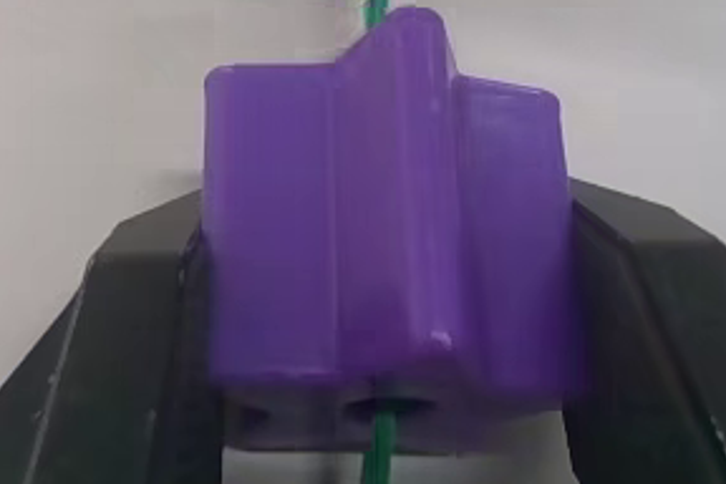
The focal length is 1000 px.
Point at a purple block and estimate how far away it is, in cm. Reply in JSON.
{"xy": [386, 190], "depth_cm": 7.7}
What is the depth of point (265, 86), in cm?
8.7
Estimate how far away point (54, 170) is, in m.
0.102
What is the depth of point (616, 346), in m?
0.073
